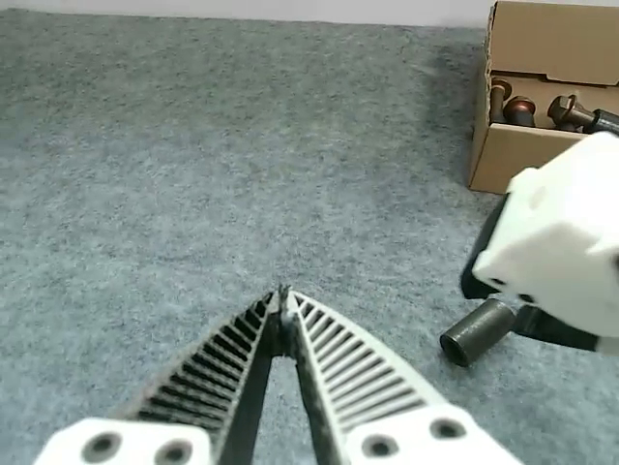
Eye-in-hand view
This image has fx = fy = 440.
The distance from the camera to the surface at 167,326 is 233 millimetres.
Relative to the camera, the surface at 71,437 sits at a depth of 72 millimetres.
In this image, the depth of the surface at 47,337 is roughly 233 millimetres.
